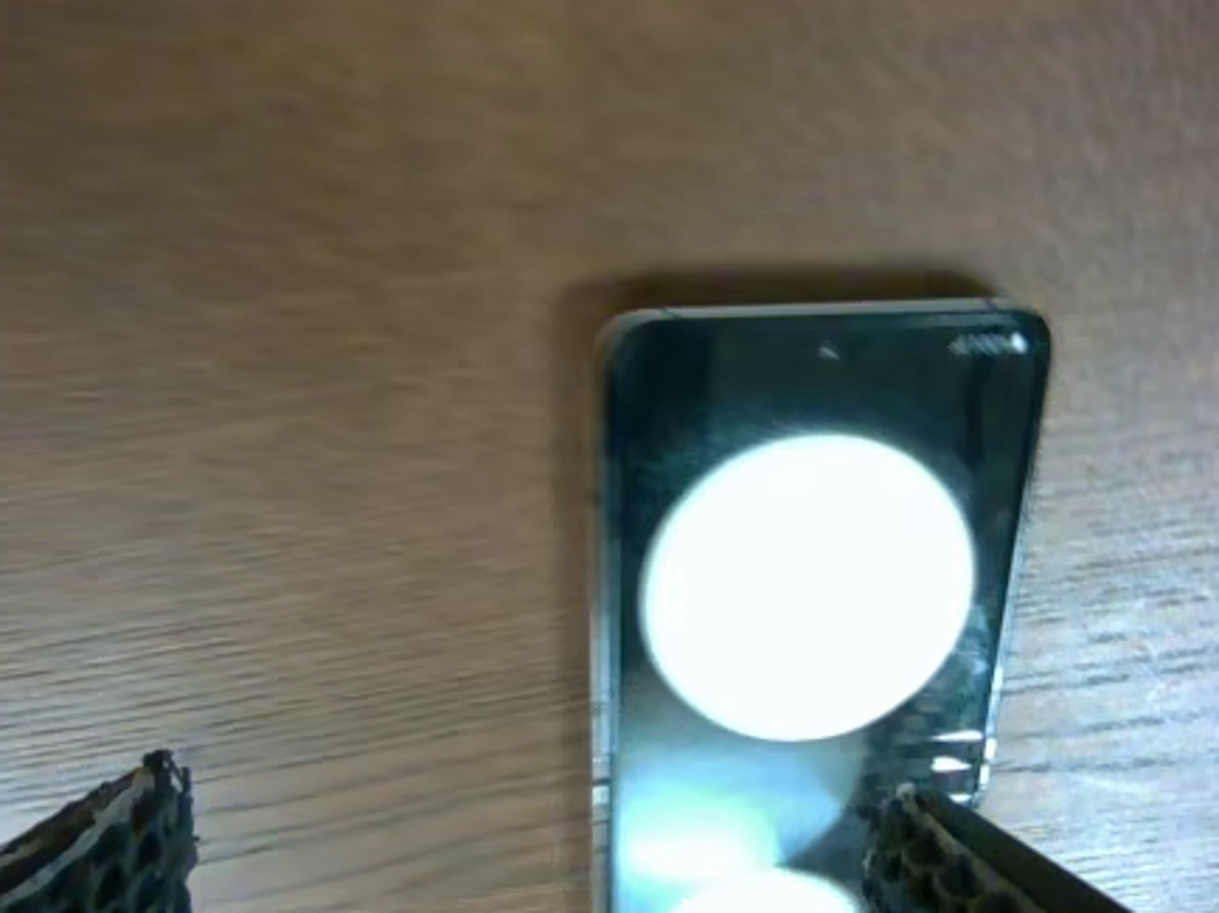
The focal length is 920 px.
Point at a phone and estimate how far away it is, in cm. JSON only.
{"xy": [818, 425], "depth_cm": 14.2}
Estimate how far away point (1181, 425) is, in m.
0.152
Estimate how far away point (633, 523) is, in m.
0.146
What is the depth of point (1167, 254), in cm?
14.3
